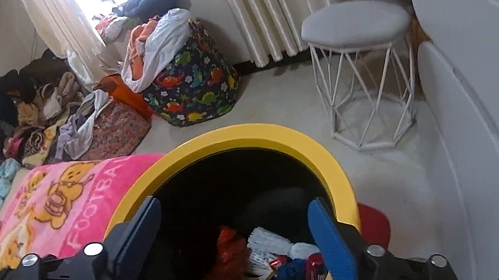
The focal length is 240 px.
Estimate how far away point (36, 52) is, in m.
1.590
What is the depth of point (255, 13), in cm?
107.2
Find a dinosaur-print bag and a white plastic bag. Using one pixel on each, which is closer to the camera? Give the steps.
Dinosaur-print bag: pixel (195, 89), depth ≈ 117.8 cm
White plastic bag: pixel (171, 32), depth ≈ 102.5 cm
Compare the depths: 102.5 < 117.8
Answer: white plastic bag
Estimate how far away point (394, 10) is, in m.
0.505
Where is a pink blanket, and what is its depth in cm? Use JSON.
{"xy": [62, 208], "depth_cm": 39.4}
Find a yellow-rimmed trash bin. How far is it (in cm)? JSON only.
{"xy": [206, 180], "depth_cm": 31.5}
